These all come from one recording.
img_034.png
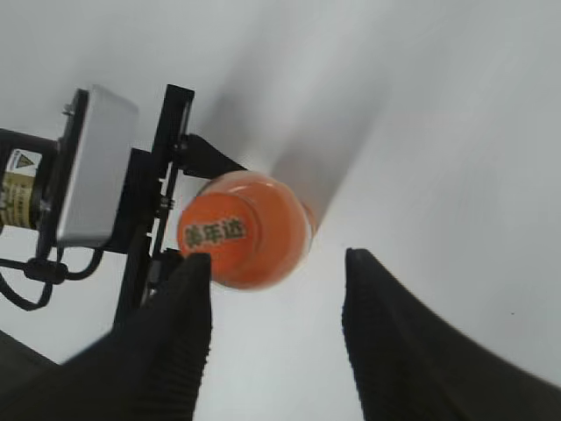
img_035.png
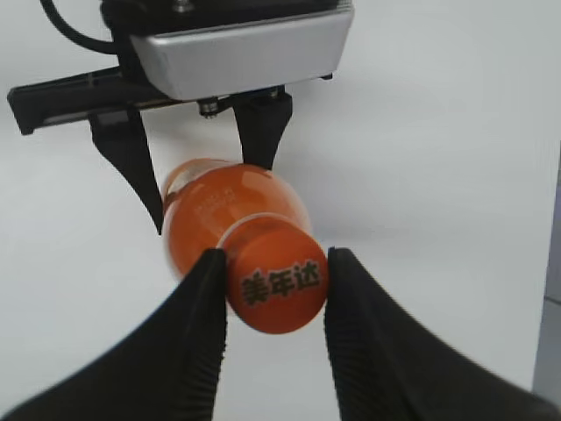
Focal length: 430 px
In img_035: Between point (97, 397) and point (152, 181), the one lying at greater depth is point (152, 181).
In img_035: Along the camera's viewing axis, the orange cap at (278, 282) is 113mm out.
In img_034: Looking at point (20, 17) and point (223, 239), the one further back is point (20, 17).
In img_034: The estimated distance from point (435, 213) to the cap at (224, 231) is 274mm.
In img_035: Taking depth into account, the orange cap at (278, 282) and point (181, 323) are 36mm apart.
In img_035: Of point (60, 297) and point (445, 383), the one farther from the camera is point (60, 297).
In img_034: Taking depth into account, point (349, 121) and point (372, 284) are 308mm apart.
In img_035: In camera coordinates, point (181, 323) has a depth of 82mm.
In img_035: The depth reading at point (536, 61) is 418mm.
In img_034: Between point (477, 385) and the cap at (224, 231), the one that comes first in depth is point (477, 385).
